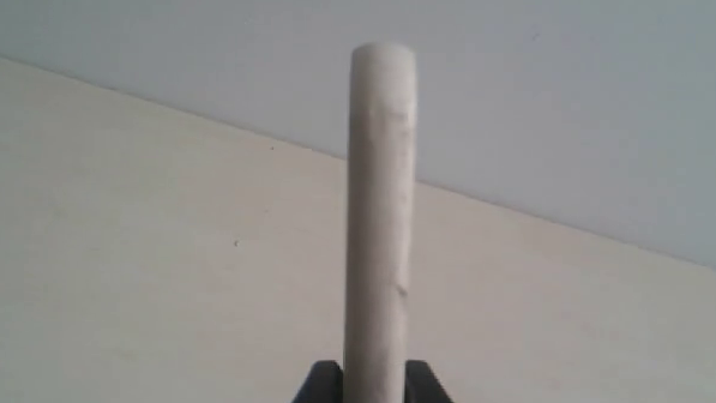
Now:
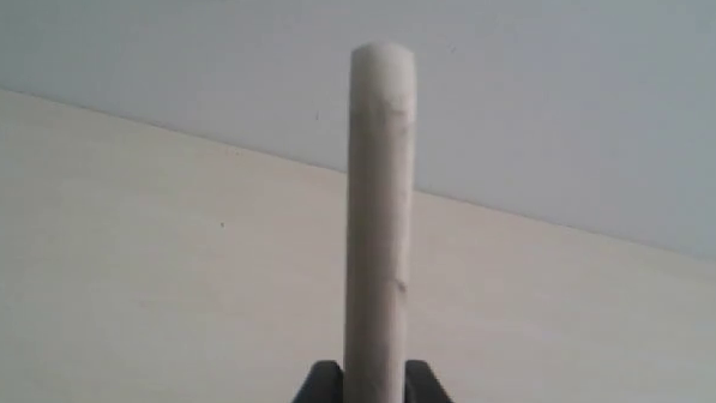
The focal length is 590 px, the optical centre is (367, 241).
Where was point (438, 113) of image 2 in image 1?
[510, 114]
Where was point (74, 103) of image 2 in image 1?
[97, 85]
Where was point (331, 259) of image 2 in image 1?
hidden
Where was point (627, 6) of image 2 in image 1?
out of view
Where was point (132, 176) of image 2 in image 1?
[144, 179]
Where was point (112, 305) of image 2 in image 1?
[84, 355]
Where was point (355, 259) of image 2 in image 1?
moved
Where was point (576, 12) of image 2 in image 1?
out of view
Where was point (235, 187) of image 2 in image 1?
[261, 194]
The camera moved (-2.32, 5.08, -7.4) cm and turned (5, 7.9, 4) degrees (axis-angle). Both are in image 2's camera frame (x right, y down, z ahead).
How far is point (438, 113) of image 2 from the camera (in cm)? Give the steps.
Same point in image 1: (510, 114)
Lens distortion: small
With the camera's turn undone = (510, 114) rotated by (-5, -7.9, -4) degrees = (418, 163)
Shift in y = 163 − 113 = 50 px
Pixels from centre = 163 − 241 = -78 px
Depth = (focal length × move down − pixels from centre × move ahead) ÷ shift = (590 × 5.08 − (-78) × (-7.4)) ÷ 50 = (2997.2 − 577.2) ÷ 50 = 2420 ÷ 50 = 48.4 cm
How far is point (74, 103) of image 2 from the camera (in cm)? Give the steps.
Same point in image 1: (97, 85)
Lens distortion: small
With the camera's turn undone = (97, 85) rotated by (-5, -7.9, -4) degrees = (-12, 152)
Shift in x = -12 − 74 = -86 px
Pixels from centre = -12 − 367 = -379 px
Depth = (focal length × move right − pixels from centre × move ahead) ÷ shift = (590 × (-2.32) − (-379) × (-7.4)) ÷ (-86) = (-1368.8 − 2804.6) ÷ (-86) = -4173.4 ÷ (-86) = 48.5 cm
